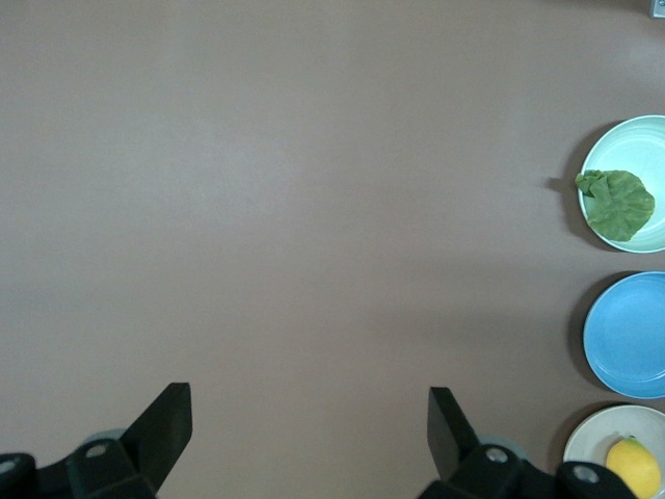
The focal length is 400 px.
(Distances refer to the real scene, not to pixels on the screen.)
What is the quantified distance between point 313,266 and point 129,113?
36.4cm

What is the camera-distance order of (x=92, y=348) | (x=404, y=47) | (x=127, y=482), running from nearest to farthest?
(x=127, y=482) → (x=404, y=47) → (x=92, y=348)

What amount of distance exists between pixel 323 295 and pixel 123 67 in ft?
1.512

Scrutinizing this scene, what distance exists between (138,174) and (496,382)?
0.647 m

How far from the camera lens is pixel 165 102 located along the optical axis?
60.6 centimetres

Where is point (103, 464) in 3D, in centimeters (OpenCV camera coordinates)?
(-5.9, 5.3, 10.1)

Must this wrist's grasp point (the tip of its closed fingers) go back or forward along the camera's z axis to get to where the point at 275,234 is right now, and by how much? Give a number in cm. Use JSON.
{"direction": "forward", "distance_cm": 45.8}

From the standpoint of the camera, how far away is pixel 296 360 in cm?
63.9

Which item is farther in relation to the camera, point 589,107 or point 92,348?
point 92,348

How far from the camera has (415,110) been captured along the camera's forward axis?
602 millimetres

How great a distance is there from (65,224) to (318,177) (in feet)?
1.320

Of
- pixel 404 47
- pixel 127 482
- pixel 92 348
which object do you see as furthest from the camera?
pixel 92 348

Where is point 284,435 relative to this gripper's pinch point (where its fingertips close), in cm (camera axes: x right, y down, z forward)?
(-7.3, 23.1, 48.6)

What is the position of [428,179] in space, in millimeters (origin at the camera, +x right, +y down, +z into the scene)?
(141, -113, 610)

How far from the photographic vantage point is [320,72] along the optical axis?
0.599 metres

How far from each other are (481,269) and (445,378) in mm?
182

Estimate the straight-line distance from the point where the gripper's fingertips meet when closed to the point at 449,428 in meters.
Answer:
0.063

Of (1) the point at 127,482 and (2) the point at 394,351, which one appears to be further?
(2) the point at 394,351

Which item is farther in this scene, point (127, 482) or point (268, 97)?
point (268, 97)

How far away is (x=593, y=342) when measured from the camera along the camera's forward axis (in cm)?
61.6

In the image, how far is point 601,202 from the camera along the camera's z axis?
592mm

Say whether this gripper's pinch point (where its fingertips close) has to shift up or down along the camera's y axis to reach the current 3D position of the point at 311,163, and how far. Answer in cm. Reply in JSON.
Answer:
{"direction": "up", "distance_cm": 19.9}

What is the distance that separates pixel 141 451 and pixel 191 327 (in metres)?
0.554

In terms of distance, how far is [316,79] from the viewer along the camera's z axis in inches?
23.62

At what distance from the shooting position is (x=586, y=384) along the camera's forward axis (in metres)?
0.636

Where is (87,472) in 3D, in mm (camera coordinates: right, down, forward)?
(-61, 53, 98)

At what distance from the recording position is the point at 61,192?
621mm
